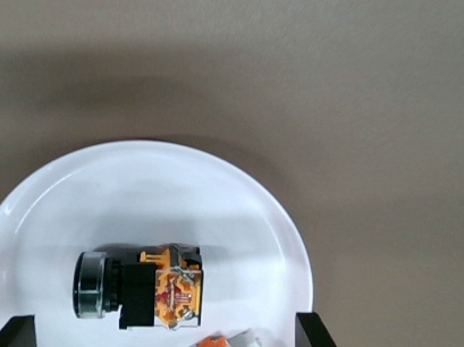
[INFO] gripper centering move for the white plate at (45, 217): 69 mm left / 21 mm up.
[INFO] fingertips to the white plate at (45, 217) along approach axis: 79 mm.
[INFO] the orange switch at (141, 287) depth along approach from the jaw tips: 62 mm.
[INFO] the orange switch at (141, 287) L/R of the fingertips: Left.
